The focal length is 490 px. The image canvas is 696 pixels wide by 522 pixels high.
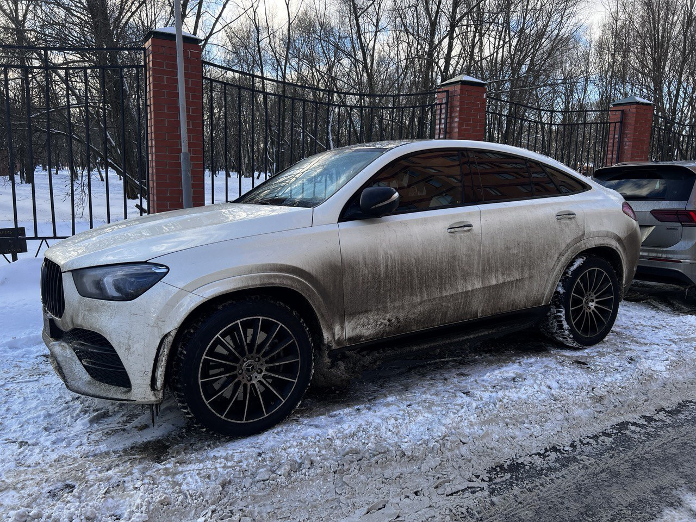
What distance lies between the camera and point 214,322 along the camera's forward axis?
8.82 feet

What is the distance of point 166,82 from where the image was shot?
623cm

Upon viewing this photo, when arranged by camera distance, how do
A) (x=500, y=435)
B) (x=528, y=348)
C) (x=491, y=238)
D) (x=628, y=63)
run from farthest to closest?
(x=628, y=63) > (x=528, y=348) > (x=491, y=238) > (x=500, y=435)

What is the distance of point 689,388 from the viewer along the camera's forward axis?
3682 millimetres

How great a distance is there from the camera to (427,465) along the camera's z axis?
2666 millimetres

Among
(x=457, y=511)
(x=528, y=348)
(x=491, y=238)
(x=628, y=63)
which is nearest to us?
(x=457, y=511)

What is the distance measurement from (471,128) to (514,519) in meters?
7.87

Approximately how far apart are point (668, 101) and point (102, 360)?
26728mm

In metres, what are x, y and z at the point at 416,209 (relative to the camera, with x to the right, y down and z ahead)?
(0.49, -0.37, 3.49)

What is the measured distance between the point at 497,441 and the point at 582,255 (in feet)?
6.97

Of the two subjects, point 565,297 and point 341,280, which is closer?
point 341,280

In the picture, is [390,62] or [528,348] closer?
[528,348]

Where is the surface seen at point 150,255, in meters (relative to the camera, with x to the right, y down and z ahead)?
(-1.07, -0.03, 2.66)

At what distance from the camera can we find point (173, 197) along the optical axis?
6.45m

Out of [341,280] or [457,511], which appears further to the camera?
[341,280]

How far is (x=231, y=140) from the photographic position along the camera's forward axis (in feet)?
120

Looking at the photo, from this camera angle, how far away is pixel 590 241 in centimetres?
424

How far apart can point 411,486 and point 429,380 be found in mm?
1249

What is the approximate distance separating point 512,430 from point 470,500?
0.75 meters

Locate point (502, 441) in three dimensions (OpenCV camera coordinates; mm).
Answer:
(915, 1066, 2908)

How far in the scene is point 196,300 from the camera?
2.64 m

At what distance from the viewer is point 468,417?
3.12m

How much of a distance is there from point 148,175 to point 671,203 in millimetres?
6403
